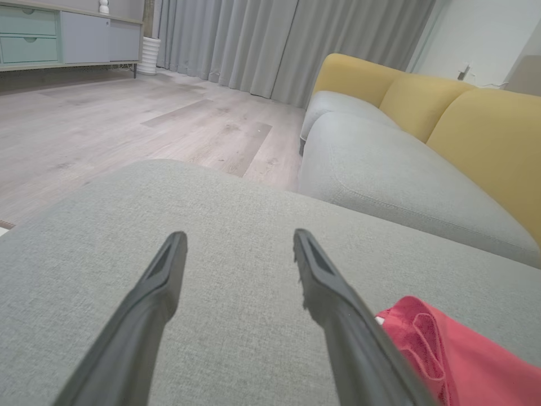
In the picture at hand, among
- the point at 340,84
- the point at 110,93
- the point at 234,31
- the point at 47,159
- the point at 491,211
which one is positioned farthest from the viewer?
the point at 234,31

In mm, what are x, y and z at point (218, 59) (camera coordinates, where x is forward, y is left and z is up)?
(3577, 678, 1861)

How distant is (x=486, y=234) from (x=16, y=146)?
1.627m

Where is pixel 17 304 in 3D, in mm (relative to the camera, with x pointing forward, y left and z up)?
(182, 193, -77)

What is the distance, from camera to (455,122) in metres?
1.415

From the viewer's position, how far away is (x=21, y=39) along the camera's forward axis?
55.91 inches

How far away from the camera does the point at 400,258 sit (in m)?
0.369

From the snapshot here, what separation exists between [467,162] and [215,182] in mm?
1181

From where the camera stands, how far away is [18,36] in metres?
1.399

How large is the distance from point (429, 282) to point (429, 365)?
6.12 inches

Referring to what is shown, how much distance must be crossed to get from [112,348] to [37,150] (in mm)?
1385

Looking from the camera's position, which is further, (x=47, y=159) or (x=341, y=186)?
(x=47, y=159)

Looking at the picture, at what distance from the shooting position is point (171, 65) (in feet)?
12.042

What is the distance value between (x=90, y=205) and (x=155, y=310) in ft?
1.000

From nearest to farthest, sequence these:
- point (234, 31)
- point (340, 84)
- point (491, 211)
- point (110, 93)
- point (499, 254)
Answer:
point (499, 254), point (491, 211), point (110, 93), point (340, 84), point (234, 31)

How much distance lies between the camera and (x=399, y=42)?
10.847ft

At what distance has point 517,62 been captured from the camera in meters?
1.600

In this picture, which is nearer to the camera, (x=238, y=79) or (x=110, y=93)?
(x=110, y=93)

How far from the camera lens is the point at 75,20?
1.748m

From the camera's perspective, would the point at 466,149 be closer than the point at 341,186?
No

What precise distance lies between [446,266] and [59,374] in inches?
17.18

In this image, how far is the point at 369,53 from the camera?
11.115 ft

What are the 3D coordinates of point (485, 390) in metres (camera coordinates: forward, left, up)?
(0.193, -0.149, -0.130)
